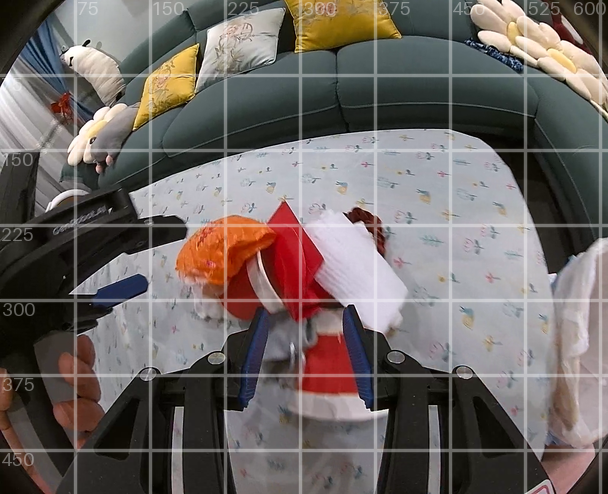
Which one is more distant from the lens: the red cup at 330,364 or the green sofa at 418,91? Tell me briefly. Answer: The green sofa is further.
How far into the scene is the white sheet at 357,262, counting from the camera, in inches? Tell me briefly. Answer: I'd estimate 6.8 inches.
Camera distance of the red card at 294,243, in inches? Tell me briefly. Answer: The camera is 6.4 inches from the red card at 294,243.
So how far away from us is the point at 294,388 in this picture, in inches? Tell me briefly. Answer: I'd estimate 6.4 inches.
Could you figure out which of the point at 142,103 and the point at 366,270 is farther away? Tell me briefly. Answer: The point at 142,103, it's more distant.
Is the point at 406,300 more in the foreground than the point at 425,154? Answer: yes
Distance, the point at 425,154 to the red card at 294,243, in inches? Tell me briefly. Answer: Somewhere around 8.9 inches.
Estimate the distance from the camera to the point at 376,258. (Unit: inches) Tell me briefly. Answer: Around 7.1 inches.
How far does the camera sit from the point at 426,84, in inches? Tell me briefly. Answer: The camera is 18.1 inches from the point at 426,84.
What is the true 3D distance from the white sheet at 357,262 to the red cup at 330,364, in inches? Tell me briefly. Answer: I get 3.1 inches.
